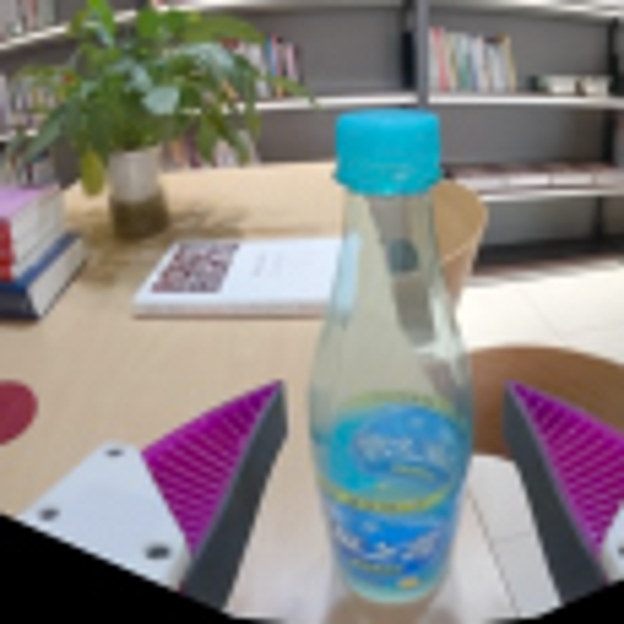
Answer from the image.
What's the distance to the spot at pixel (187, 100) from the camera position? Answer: ~23.2 inches
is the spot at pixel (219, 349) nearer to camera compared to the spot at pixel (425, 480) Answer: no
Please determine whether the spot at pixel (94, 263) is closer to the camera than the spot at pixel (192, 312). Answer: no
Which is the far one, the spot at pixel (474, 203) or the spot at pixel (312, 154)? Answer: the spot at pixel (312, 154)
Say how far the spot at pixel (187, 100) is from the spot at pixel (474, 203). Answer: ~20.4 inches
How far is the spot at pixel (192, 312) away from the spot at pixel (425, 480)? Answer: ~14.3 inches
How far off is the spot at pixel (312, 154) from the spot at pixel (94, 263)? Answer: ~61.1 inches
